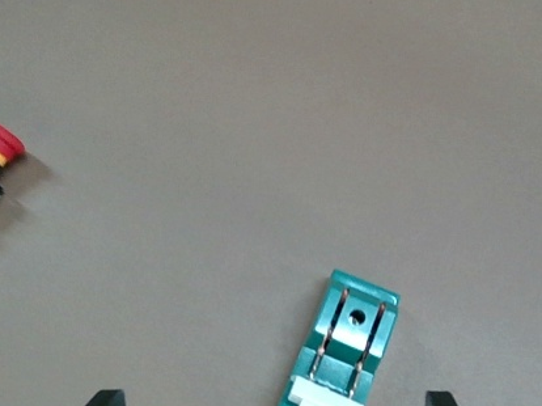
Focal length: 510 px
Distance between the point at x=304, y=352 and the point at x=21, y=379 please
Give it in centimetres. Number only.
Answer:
16.4
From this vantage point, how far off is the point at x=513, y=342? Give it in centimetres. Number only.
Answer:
30.2
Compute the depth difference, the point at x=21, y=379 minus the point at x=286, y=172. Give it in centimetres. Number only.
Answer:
-5.7
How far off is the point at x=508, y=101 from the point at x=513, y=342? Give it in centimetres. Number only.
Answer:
18.6
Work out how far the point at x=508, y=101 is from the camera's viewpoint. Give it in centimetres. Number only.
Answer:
37.9
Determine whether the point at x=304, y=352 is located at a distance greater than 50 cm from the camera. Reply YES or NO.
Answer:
NO
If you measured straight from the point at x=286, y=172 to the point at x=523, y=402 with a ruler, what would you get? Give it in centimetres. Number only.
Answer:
21.1
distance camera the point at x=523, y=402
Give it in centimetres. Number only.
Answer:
28.7
